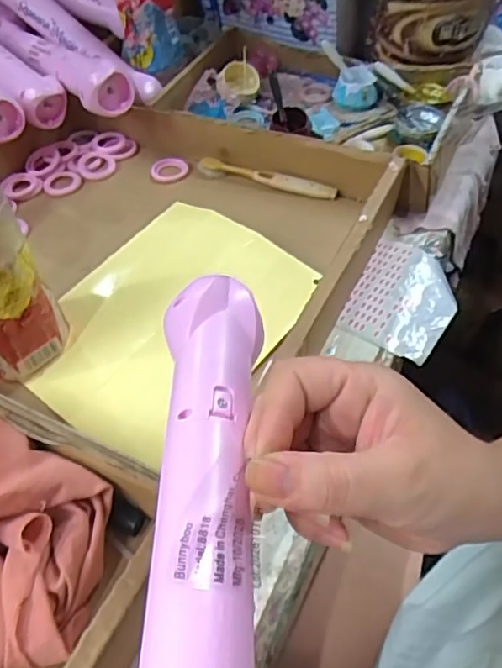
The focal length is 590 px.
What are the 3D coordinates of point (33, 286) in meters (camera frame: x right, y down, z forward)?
(-0.144, -0.032, 0.382)

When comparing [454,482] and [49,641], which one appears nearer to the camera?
[454,482]

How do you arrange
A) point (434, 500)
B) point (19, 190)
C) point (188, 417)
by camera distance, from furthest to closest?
point (19, 190)
point (188, 417)
point (434, 500)

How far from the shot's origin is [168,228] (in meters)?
0.502

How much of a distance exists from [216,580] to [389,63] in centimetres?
59.5

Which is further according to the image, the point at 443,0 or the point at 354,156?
the point at 443,0

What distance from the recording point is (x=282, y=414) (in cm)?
22.1

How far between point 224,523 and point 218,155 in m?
0.438

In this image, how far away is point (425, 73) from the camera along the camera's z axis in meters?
0.618

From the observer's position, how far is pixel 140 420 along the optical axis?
1.302 ft

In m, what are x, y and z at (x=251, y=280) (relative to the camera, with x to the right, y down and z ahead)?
(0.000, -0.043, 0.468)

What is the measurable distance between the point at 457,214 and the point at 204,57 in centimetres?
33.4

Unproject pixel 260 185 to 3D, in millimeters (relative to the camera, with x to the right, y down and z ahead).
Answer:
(9, -143, 558)

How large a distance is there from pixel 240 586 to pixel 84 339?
0.282m

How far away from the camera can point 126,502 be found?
0.345m

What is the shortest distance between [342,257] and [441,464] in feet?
0.730

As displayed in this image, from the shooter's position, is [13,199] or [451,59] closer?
[13,199]

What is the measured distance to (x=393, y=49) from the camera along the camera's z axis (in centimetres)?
62.6

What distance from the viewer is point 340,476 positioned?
207 millimetres

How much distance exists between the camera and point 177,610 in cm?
18.7

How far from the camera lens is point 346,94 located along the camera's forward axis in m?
0.623

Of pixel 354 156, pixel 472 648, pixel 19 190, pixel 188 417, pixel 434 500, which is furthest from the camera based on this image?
pixel 19 190

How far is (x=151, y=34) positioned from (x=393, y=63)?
0.851 ft
